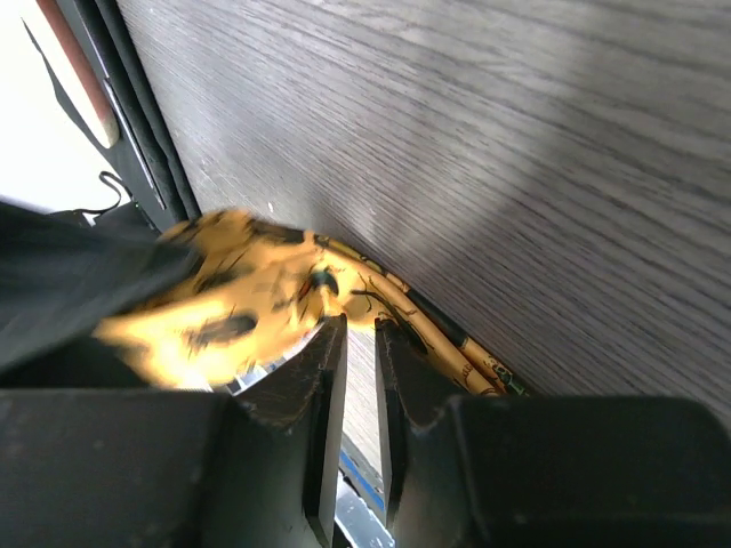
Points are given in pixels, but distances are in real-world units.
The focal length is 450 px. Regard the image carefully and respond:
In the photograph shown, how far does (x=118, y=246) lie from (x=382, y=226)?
0.266 feet

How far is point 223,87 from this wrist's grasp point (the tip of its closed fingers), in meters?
0.10

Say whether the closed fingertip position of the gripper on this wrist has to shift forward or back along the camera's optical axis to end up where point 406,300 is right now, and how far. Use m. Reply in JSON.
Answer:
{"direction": "back", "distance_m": 0.023}

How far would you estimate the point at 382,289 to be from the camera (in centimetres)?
13.0

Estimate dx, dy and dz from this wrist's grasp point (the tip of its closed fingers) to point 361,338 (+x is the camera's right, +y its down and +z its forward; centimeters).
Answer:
(0.0, 0.9, 3.8)

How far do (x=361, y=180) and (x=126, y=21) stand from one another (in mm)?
194

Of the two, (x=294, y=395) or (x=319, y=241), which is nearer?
(x=294, y=395)

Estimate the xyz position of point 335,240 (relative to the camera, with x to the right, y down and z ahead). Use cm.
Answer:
(-1.1, -1.1, 14.8)

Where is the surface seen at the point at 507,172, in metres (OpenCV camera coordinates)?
(0.025, -0.018, 0.079)

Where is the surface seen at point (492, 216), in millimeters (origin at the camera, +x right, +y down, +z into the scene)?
(25, -11, 88)

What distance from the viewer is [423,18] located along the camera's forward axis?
0.252 ft

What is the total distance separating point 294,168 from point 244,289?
0.153 feet

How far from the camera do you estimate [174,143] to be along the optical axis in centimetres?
28.2

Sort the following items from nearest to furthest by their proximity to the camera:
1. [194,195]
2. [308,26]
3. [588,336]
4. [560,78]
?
1. [560,78]
2. [588,336]
3. [308,26]
4. [194,195]

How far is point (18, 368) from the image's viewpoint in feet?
0.54

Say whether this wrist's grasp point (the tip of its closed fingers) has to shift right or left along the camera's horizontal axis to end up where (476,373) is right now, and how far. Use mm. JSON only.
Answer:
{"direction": "right", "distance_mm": 30}

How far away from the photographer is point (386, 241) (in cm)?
12.7

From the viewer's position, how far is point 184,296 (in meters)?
0.13

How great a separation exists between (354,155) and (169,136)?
8.28 inches

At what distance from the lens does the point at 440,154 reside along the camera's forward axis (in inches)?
3.58

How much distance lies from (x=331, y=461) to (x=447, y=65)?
0.277 feet

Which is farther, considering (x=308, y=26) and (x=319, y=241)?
(x=319, y=241)

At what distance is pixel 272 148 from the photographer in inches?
6.25

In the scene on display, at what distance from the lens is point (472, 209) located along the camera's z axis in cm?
9.2

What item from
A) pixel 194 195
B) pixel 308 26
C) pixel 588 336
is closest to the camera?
pixel 588 336

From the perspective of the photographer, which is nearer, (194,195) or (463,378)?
(463,378)

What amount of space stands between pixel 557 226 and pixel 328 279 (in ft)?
0.27
